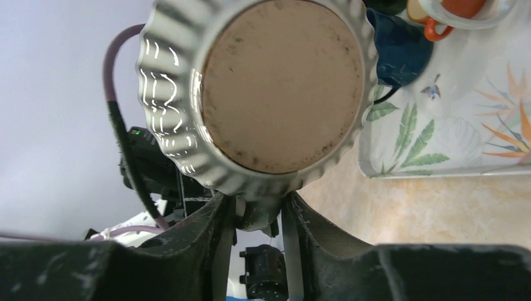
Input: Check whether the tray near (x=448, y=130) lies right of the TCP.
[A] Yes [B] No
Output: [A] Yes
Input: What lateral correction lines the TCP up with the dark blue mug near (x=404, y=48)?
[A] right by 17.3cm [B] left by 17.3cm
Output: [A] right by 17.3cm
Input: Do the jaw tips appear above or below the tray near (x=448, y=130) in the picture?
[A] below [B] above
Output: [A] below
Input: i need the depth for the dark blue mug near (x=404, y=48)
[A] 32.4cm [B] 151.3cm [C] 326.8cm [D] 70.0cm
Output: [A] 32.4cm
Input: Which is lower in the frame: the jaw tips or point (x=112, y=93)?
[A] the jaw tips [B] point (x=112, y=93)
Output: [A] the jaw tips
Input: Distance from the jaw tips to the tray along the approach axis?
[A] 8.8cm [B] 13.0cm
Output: [B] 13.0cm
